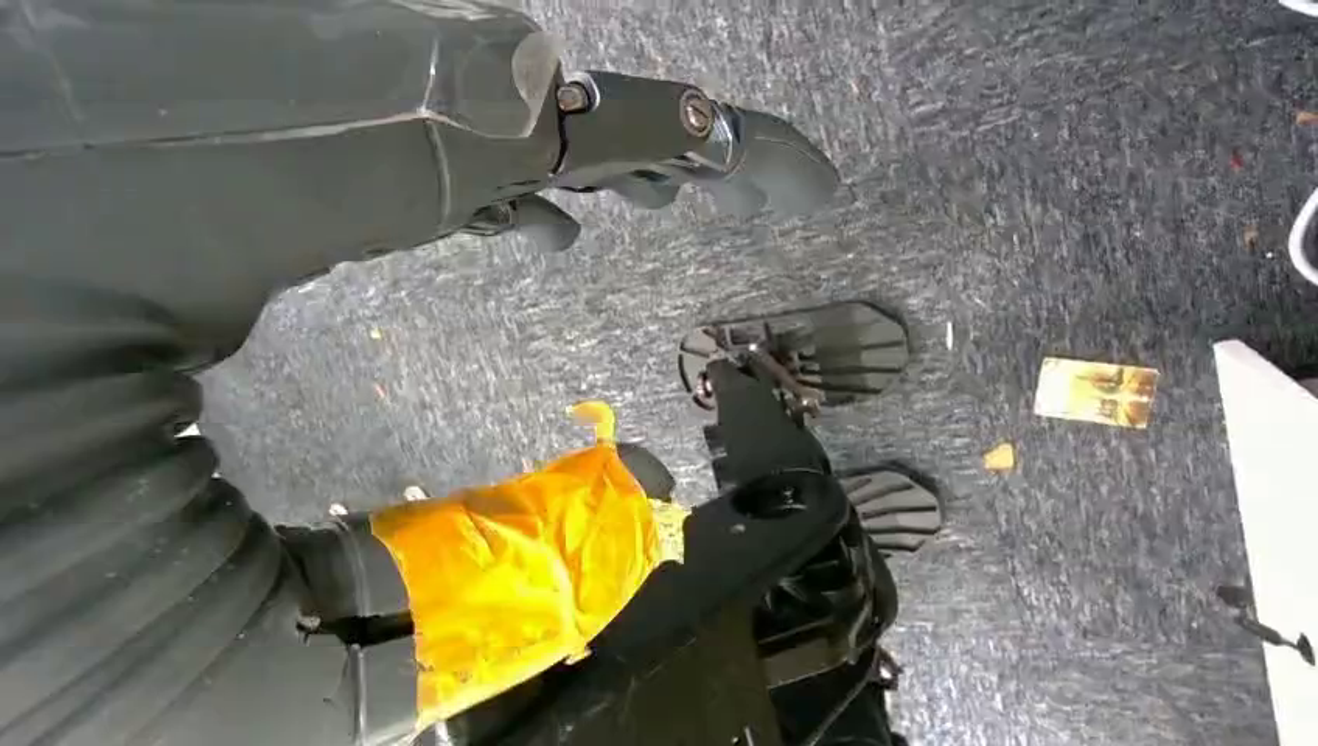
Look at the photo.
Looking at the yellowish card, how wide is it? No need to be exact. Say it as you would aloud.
Five centimetres
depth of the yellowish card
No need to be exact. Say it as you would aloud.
Fifty-seven centimetres
